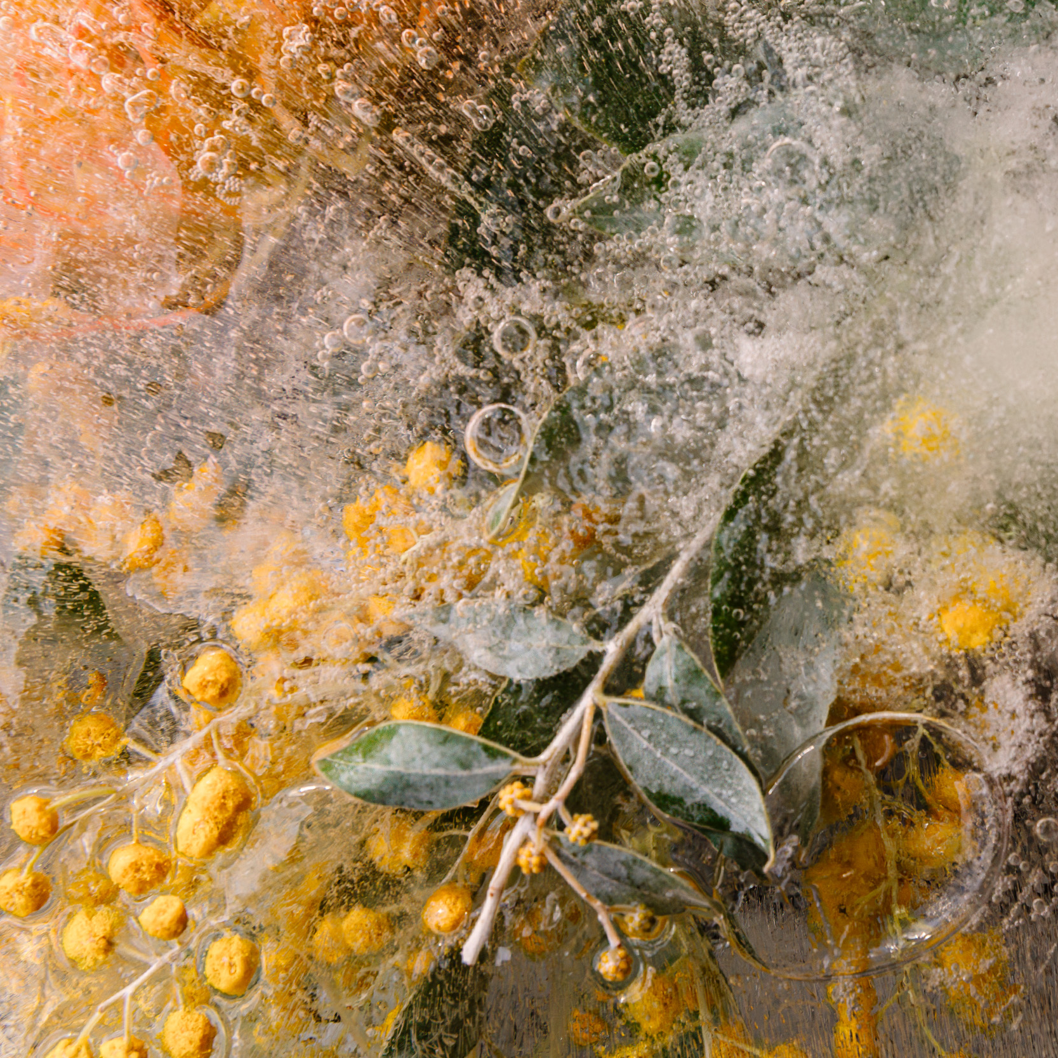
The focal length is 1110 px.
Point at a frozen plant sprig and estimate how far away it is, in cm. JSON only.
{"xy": [579, 753], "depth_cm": 19.7}
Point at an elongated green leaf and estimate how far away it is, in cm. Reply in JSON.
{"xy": [746, 558], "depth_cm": 20.4}
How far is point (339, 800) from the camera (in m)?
0.202
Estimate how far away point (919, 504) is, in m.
0.205
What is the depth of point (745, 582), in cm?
20.4
